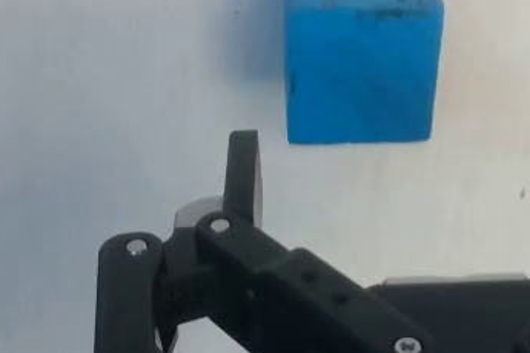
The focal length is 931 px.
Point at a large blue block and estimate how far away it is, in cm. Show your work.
Position in the image: (360, 43)
Edge pixels: (284, 46), (440, 46)
Size in the image = 440 − 284 = 156 px
Real size ≈ 5.0 cm
Distance from the camera = focal length × real size / size in the image = 931 × 5.0 / 156 = 29.8 cm
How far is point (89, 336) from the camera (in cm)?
44.5
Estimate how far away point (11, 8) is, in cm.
34.9
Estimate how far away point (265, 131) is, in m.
0.379
